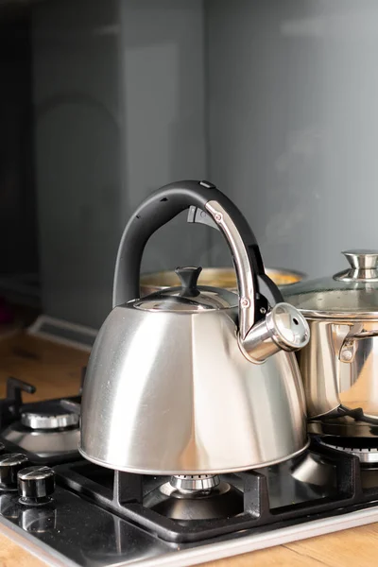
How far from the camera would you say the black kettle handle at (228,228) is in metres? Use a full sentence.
The distance from the camera to the black kettle handle at (228,228) comes out to 1.41 meters.
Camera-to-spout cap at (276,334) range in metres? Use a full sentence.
The z-distance from the camera to the spout cap at (276,334) is 1.36 meters.
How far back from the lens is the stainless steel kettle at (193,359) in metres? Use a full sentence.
The estimated depth of the stainless steel kettle at (193,359) from the camera is 1.39 meters.
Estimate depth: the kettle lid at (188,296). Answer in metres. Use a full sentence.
The depth of the kettle lid at (188,296) is 1.46 meters.
